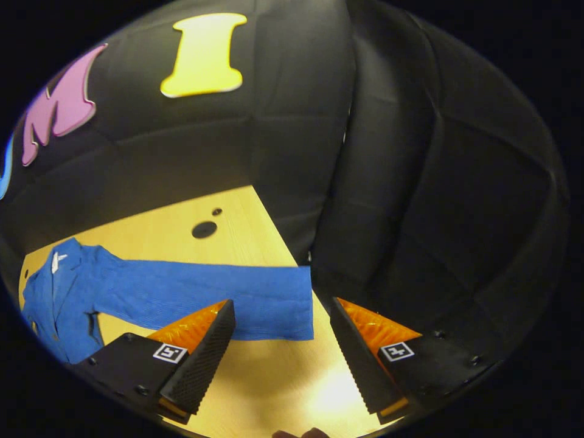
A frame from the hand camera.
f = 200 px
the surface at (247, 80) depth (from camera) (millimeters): 319
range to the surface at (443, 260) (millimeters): 390
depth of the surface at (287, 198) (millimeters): 624
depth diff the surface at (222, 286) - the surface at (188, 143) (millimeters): -117
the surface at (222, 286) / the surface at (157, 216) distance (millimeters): 329
